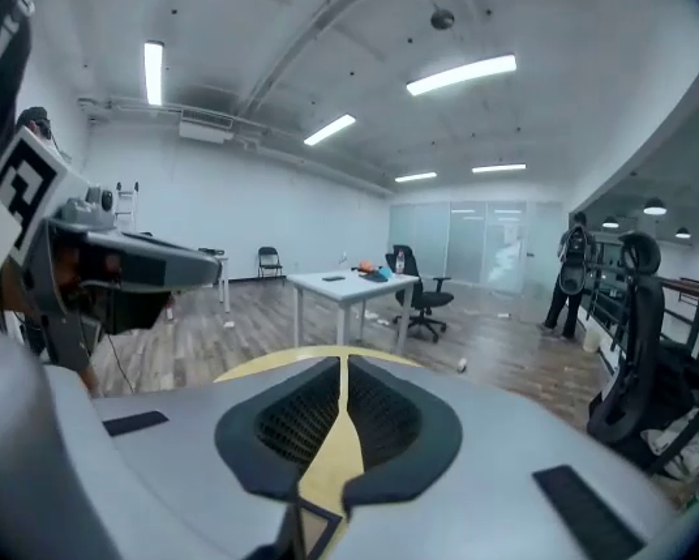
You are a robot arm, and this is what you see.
**Given the spot at (397, 169) and the spot at (320, 145), return the one closer to the camera. Answer in a sentence.**
Between the spot at (397, 169) and the spot at (320, 145), the lens is nearest to the spot at (320, 145).

**Estimate the camera's range to the spot at (219, 222). Use m. Answer in a sentence.**
The spot at (219, 222) has a depth from the camera of 3.51 m.

**Determine whether the spot at (481, 270) or the spot at (442, 360) is closer to the camera. Answer in a sentence.**
In this photo, of the spot at (481, 270) and the spot at (442, 360), the one closer to the camera is the spot at (442, 360).

**Tell me the distance from the camera to the spot at (476, 131). Use m. Answer in a sentence.**
From the lens, the spot at (476, 131) is about 3.31 m away.

**I'm wondering how far the spot at (509, 342) is from the spot at (320, 145). Use m. Answer in a sentence.**
The 3D distance between the spot at (320, 145) and the spot at (509, 342) comes to 5.31 m.

**Give me the range from the camera to the spot at (509, 342). Use m. Answer in a sentence.**
Measured from the camera, the spot at (509, 342) is 2.01 m away.

